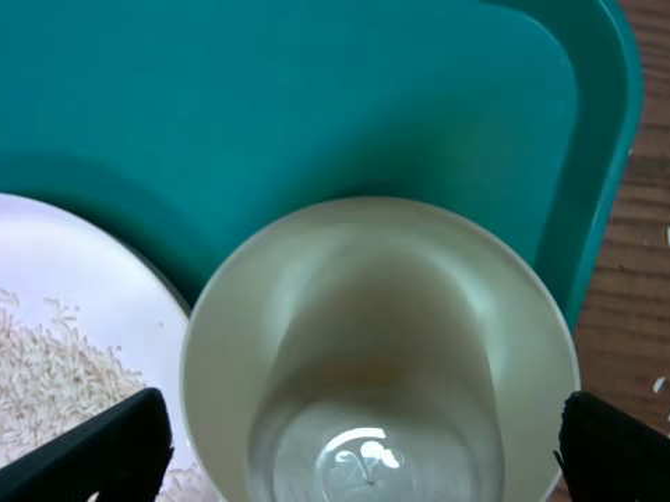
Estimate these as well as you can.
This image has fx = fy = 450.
I'm trying to figure out how much farther back pixel <499, 49> is than pixel <284, 460>. Any idea?
Options: 6.6 cm | 3.1 cm
-> 6.6 cm
I'm trying to figure out how much farther back pixel <665, 109> is than pixel <371, 241>. Any idea?
Options: 4.5 cm | 7.8 cm | 13.4 cm | 2.6 cm
-> 2.6 cm
I'm trying to figure out how much farther back pixel <2, 276> is than pixel <302, 271>. Any idea?
Options: 6.1 cm | 2.9 cm
-> 6.1 cm
